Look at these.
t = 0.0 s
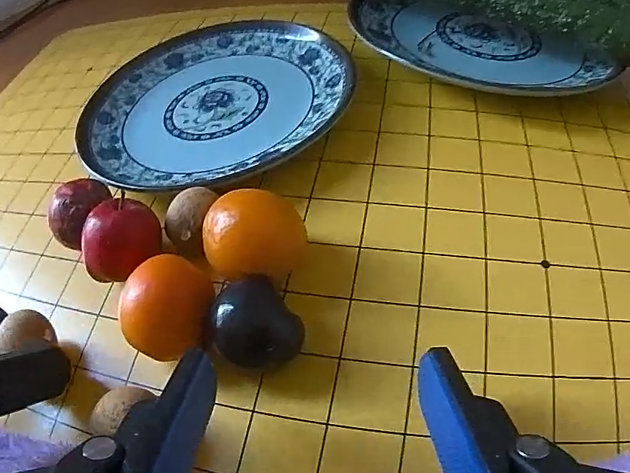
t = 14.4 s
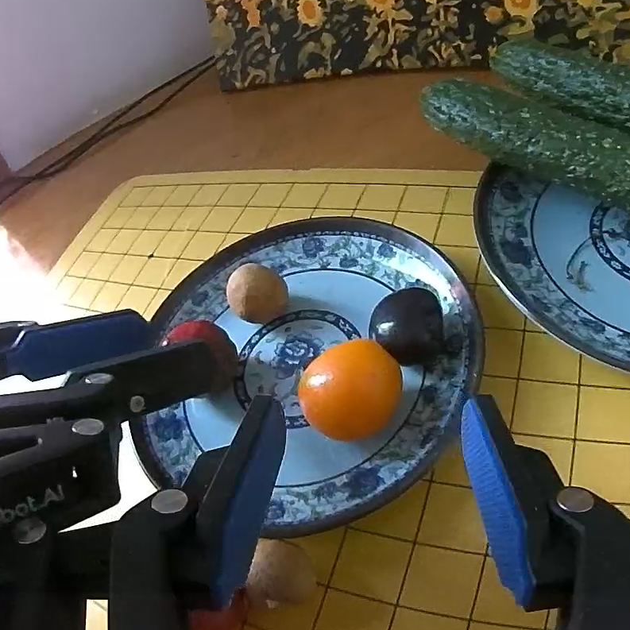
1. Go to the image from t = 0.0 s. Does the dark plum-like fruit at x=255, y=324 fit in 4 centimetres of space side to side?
yes
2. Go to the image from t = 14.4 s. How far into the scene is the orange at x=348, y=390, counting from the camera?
Its depth is about 14.9 centimetres.
